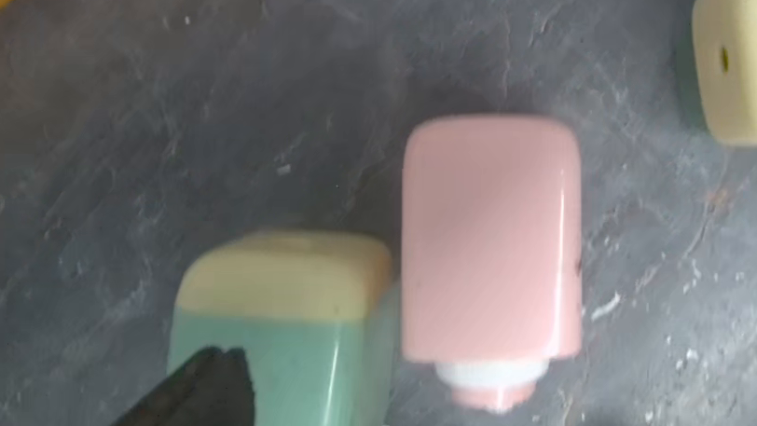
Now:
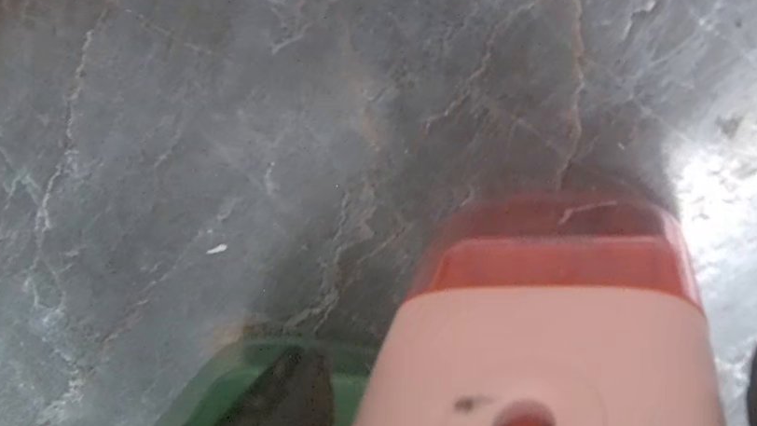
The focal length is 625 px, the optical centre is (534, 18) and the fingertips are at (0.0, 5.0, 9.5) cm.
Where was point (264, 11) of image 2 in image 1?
[349, 25]
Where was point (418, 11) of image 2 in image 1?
[430, 28]
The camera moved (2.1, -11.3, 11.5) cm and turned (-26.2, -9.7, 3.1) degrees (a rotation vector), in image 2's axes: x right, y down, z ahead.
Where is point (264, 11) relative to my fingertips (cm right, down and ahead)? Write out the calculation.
In image 1: (349, 25)
Lens distortion: small
Without the rotation = (349, 25) rotated by (26.2, 9.7, -3.1) degrees = (441, -268)
Disparity in y = -268 - 11 = -279 px
Pixels from centre = -268 - 18 = -286 px
Depth = (focal length × move down - pixels from centre × move ahead) / disparity = (625 × (-11.3) - (-286) × 11.5) / (-279) = (-7062.5 - (-3289)) / (-279) = -3773.5 / (-279) = 13.5 cm
Right of the camera = (x - centre x) × depth / focal length = (264 - 534) × 13.5 / 625 = -5.8 cm
Down from the camera = (y - centre y) × depth / focal length = (11 - 18) × 13.5 / 625 = -0.2 cm
Offset = (right, down, depth) - fingertips = (-5.8, -0.2, 13.5) - (0.0, 5.0, 9.5) = (-5.8, -5.2, 4.0) cm
Would closing now pinch that exact spot? no
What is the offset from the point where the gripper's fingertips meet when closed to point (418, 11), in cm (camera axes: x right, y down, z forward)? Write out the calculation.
In image 1: (430, 28)
Lens distortion: small
Without the rotation = (430, 28) rotated by (26.2, 9.7, -3.1) degrees = (526, -272)
Disparity in y = -272 - 11 = -283 px
Pixels from centre = -272 - 18 = -290 px
Depth = (focal length × move down - pixels from centre × move ahead) / disparity = (625 × (-11.3) - (-290) × 11.5) / (-283) = (-7062.5 - (-3335)) / (-283) = -3727.5 / (-283) = 13.2 cm
Right of the camera = (x - centre x) × depth / focal length = (418 - 534) × 13.2 / 625 = -2.4 cm
Down from the camera = (y - centre y) × depth / focal length = (11 - 18) × 13.2 / 625 = -0.1 cm
Offset = (right, down, depth) - fingertips = (-2.4, -0.1, 13.2) - (0.0, 5.0, 9.5) = (-2.4, -5.1, 3.7) cm
Would closing now pinch that exact spot? no
